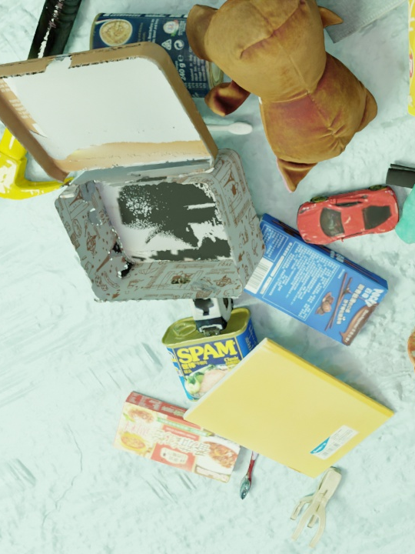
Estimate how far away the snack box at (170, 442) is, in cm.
87.9
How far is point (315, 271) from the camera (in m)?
0.76
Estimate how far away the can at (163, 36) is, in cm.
66.0
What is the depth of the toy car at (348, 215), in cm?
72.8
